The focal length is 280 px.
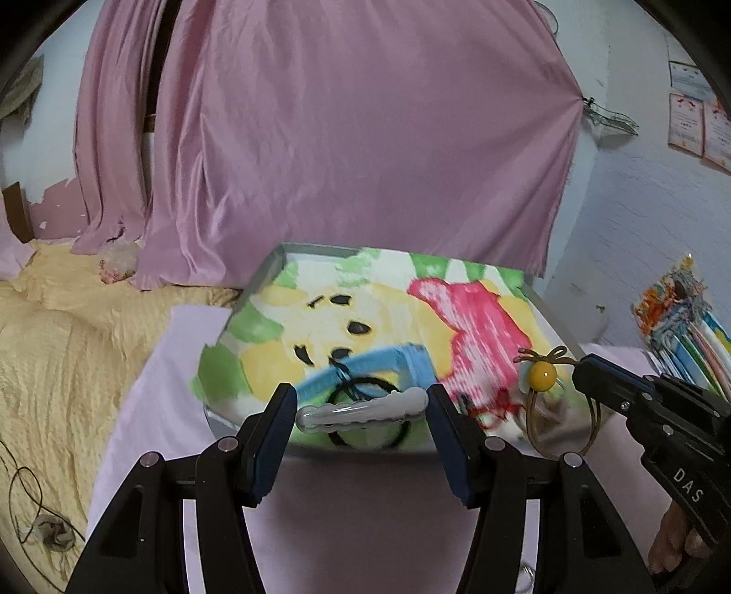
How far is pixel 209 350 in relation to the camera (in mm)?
159

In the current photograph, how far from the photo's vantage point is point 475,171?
0.827 metres

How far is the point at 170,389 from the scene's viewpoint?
0.572 feet

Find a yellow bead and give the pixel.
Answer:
[543, 374]

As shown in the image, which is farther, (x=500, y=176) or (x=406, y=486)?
(x=500, y=176)

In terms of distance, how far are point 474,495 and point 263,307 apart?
0.783ft

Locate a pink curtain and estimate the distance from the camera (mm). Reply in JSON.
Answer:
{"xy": [343, 136], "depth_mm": 738}

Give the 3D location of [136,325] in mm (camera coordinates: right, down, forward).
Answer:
(-576, 17, 552)

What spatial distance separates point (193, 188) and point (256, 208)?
21.0 centimetres

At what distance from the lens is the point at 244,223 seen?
29.45 inches

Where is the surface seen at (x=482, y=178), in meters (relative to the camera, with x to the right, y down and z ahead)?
(0.430, -0.497, 0.842)

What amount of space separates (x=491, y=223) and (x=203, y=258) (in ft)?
3.104

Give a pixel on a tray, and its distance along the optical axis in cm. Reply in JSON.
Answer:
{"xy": [273, 261], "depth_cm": 30.2}

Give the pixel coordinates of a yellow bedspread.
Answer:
[60, 365]

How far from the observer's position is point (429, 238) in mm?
956

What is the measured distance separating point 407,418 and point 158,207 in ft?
3.463

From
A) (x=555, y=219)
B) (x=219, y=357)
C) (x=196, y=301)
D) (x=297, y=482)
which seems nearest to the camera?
(x=297, y=482)

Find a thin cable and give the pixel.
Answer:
(23, 493)

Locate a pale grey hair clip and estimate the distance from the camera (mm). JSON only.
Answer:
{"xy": [365, 406], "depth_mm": 116}

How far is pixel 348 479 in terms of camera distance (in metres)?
0.153

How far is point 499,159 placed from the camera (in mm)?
799

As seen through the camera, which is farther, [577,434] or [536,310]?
[536,310]

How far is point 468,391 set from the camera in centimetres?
22.1
